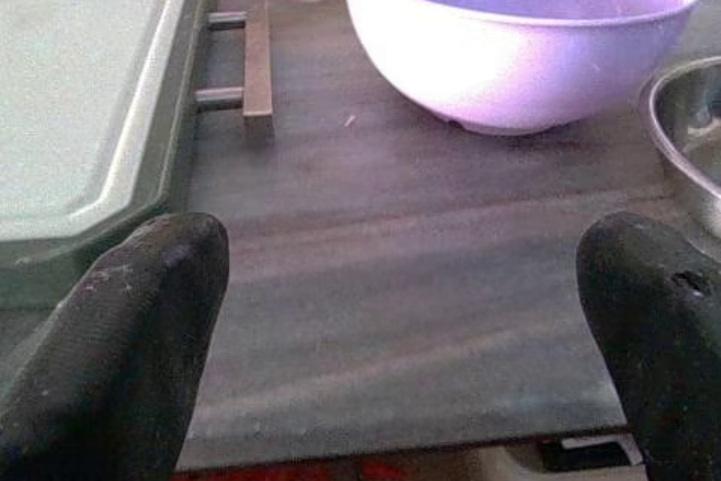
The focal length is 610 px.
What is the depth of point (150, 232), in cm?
8.7
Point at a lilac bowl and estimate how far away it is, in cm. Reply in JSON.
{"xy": [510, 24], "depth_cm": 19.4}
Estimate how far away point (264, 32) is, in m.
0.298
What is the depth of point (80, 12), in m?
0.305
